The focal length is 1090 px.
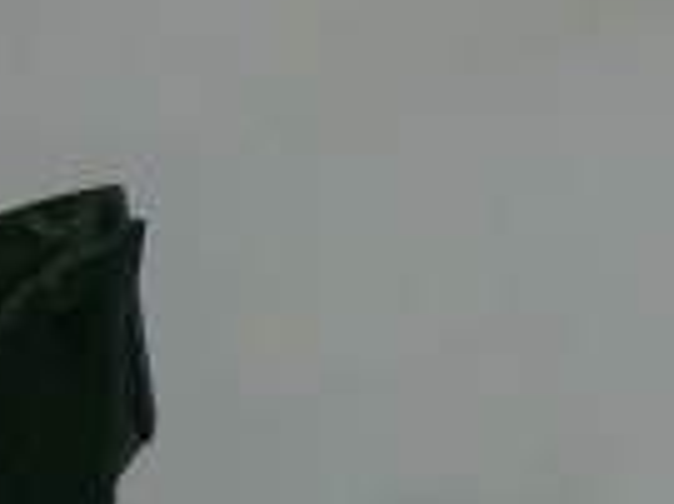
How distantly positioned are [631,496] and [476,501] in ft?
0.093

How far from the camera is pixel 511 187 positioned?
26.3cm

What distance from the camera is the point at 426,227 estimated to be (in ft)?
0.841

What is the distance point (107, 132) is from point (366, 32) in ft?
0.256

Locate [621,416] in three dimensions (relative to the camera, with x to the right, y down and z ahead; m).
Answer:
(0.056, 0.033, 0.208)

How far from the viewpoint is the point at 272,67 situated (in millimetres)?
314

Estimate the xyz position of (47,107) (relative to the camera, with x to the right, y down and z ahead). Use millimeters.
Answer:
(-75, -39, 313)

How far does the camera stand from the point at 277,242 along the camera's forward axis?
26.0cm

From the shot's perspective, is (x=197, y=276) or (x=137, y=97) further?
(x=137, y=97)

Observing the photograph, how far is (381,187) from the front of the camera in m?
0.270

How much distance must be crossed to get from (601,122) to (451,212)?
0.051 metres

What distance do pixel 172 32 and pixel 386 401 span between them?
159 millimetres

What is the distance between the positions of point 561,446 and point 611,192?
0.247ft

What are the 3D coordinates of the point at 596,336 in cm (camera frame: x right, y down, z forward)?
(5.5, 1.8, 22.4)

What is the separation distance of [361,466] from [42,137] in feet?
0.461

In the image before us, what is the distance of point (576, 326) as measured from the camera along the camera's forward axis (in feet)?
0.745

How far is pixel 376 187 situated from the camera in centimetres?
27.0

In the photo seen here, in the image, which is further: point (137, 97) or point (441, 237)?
point (137, 97)

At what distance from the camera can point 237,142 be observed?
0.291 m

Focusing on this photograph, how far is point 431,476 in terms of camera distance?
207 mm
